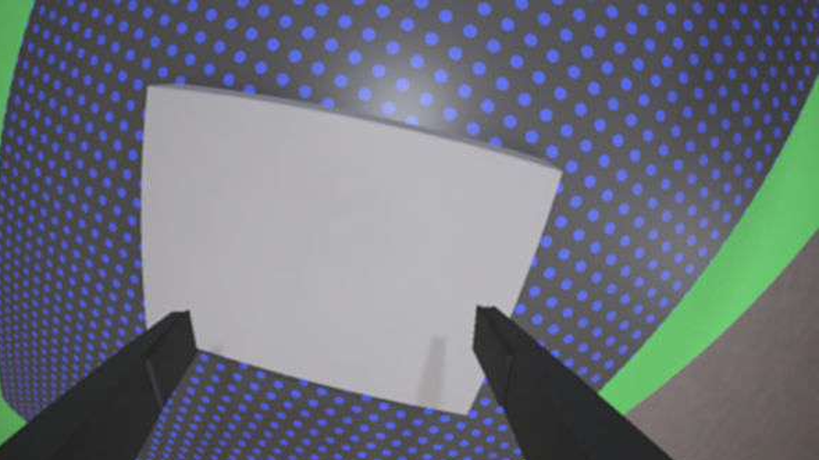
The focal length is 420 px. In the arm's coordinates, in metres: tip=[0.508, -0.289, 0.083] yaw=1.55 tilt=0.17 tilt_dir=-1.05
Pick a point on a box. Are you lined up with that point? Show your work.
Box: at (334, 239)
Going straight down, the gripper lands at: (352, 272)
Error right in the picture ≈ -0.007 m
Error up in the picture ≈ 0.014 m
Picture right, in the arm's axes = (cos(yaw), sin(yaw)) = (cos(1.55), sin(1.55)) = (0.021, 1.000)
Picture up, in the arm's axes = (-sin(yaw), cos(yaw)) = (-1.000, 0.021)
Move = error right · picture right + error up · picture up = -0.007 · (0.021, 1.000) + 0.014 · (-1.000, 0.021) = (-0.014, -0.007) m
Target = tip + move = (0.508, -0.289) + (-0.014, -0.007) = (0.494, -0.296) m
Distance to move = √((-0.014)² + (-0.007)²) = 0.016 m
Lined up (within 0.02 m)? 0.016 < 0.02, so yes
